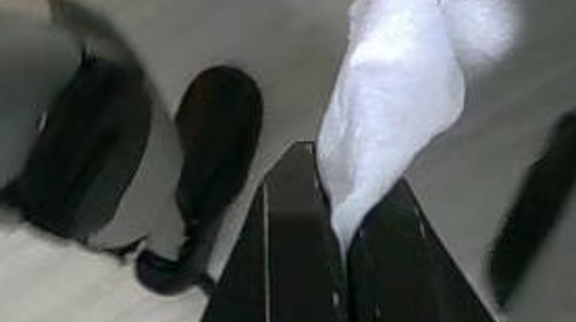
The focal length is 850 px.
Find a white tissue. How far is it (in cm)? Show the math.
Pixel: (398, 92)
Edge pixels: (337, 77), (460, 109)
Apparent size = √((460 - 337)² + (109 - 77)²) = 127 px
Real size ≈ 1.2 cm
Depth = focal length × real size / apparent size = 850 × 1.2 / 127 = 8.0 cm
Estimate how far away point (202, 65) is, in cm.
64.3
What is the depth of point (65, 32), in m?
0.331
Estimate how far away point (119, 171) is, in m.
0.348
